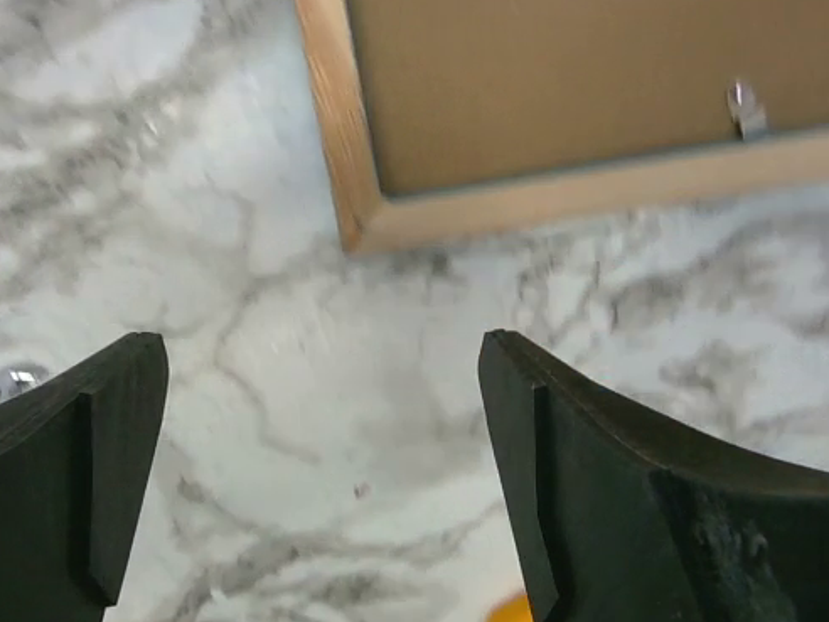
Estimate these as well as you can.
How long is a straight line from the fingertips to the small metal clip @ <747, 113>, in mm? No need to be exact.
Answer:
About 152 mm from the small metal clip @ <747, 113>.
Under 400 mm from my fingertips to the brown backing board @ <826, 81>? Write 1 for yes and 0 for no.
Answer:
1
